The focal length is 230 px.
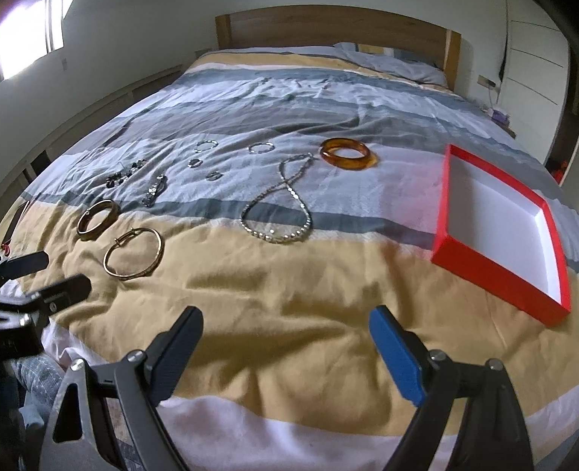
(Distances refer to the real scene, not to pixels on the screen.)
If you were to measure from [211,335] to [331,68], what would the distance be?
4.136 feet

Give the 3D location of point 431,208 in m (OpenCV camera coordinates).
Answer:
(0.166, -0.033, 0.232)

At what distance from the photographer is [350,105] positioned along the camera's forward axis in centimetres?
48.5

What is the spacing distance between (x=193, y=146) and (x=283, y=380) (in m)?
0.360

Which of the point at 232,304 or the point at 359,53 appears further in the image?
the point at 359,53

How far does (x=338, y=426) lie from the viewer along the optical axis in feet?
0.331

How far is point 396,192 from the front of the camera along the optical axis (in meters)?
0.249

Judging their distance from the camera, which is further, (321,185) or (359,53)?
(359,53)

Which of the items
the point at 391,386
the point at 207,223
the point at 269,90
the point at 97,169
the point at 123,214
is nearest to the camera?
the point at 391,386

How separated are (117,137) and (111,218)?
0.399 metres

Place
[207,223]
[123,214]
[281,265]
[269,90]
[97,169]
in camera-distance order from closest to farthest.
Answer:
[281,265]
[207,223]
[123,214]
[97,169]
[269,90]

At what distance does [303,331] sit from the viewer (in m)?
0.144

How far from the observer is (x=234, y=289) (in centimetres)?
16.7

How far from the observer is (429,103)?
0.597 meters

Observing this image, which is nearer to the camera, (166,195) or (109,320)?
(109,320)

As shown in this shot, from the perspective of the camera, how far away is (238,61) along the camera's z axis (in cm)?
105.8

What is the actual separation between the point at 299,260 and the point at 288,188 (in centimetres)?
10.3

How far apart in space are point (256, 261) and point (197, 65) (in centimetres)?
152.1

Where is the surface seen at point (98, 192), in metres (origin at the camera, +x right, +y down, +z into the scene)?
(-0.310, -0.074, 0.276)

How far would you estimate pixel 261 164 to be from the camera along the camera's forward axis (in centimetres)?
28.8

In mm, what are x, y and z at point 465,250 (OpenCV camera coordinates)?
(146, 11, 151)

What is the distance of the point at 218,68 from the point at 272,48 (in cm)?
42.6

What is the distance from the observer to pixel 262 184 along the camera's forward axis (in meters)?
0.256
